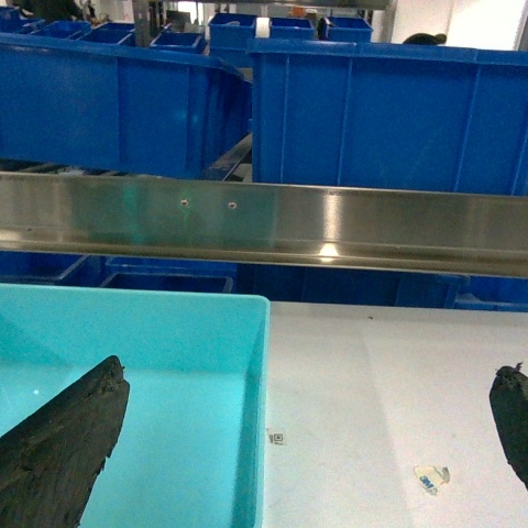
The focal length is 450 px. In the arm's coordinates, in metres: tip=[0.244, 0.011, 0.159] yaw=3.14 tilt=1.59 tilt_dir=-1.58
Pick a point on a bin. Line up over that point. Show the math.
Bin: at (185, 364)
Where the gripper would land: below the image
Gap right in the image ≈ -0.096 m
Gap up in the image ≈ 0.289 m
Image right, in the arm's axes = (cos(yaw), sin(yaw)) = (cos(3.14), sin(3.14)) = (-1.000, 0.002)
Image up, in the arm's axes = (-sin(yaw), cos(yaw)) = (-0.002, -1.000)
Move = gap right * image right + gap up * image up = -0.096 * (-1.000, 0.002) + 0.289 * (-0.002, -1.000) = (0.095, -0.289) m
Goal = tip + move = (0.244, 0.011) + (0.095, -0.289) = (0.339, -0.278) m
Distance to move = sqrt(0.095^2 + (-0.289)^2) = 0.304 m
Lined up before moving (within 0.02 m)? 0.304 >= 0.02, so no
